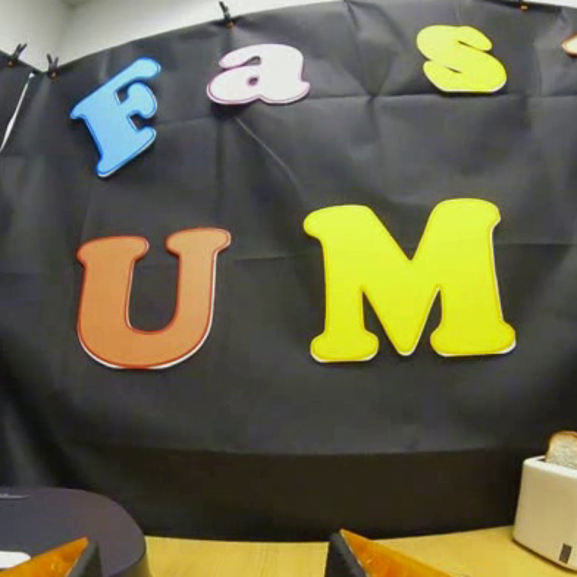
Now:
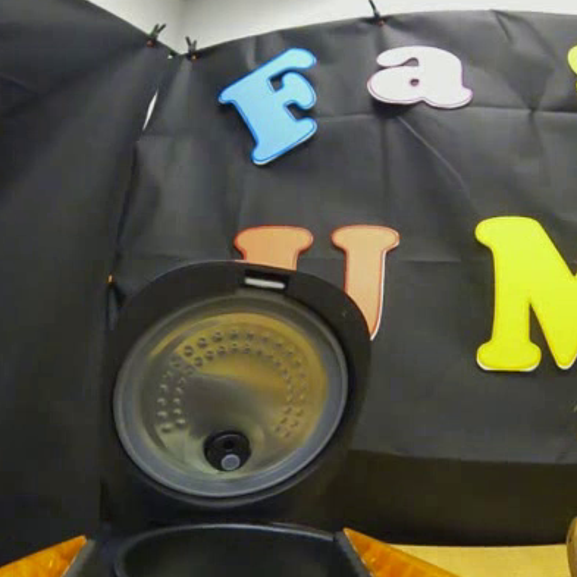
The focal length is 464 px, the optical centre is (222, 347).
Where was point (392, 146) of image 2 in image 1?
[228, 146]
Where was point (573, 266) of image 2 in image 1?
[409, 250]
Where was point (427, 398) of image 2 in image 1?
[263, 394]
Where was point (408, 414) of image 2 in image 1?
[245, 412]
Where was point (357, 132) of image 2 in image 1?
[195, 136]
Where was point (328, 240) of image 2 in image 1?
[162, 245]
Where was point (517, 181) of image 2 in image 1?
[350, 169]
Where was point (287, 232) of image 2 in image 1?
[124, 241]
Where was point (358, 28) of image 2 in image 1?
[208, 32]
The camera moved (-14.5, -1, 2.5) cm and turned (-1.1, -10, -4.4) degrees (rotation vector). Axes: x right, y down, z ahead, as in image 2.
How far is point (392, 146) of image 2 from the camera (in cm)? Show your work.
In image 1: (228, 146)
Lens distortion: too large to triangulate
Depth ~ 79.0 cm
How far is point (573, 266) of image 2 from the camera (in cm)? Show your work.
In image 1: (409, 250)
Lens distortion: too large to triangulate
Depth ~ 57.5 cm
